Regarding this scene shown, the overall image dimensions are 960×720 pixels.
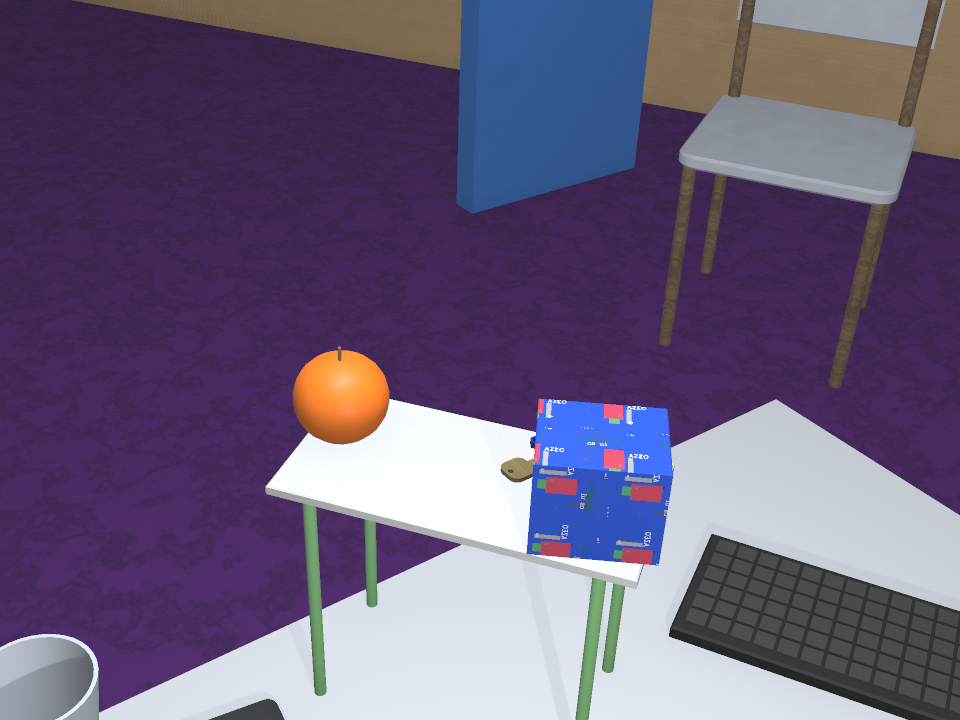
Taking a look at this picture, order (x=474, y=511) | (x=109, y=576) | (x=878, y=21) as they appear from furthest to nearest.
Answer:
(x=878, y=21)
(x=109, y=576)
(x=474, y=511)

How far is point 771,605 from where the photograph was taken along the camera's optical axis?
96.4 centimetres

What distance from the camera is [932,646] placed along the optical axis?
934 mm

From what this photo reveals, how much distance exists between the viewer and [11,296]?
2.67 metres

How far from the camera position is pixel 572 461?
0.69 metres

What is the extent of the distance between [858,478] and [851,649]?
0.25 metres

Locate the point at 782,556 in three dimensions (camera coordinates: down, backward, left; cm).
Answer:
(17.5, -102.0, -27.0)

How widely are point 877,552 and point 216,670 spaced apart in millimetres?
595

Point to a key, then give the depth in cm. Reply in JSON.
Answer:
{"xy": [517, 469], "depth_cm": 79.5}

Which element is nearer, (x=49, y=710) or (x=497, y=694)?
(x=49, y=710)

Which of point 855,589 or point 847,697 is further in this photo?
point 855,589

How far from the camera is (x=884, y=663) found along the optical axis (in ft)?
3.00

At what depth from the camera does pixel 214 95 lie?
3810 millimetres

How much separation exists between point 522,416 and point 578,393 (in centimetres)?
15.0

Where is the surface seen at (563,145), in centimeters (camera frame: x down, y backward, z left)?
(-59.9, -319.8, -23.3)

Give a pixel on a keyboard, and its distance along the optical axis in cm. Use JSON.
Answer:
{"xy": [824, 630], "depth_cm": 94.2}

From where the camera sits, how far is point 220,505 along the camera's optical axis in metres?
2.07

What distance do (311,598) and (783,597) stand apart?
40.7 centimetres

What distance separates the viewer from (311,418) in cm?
78.7
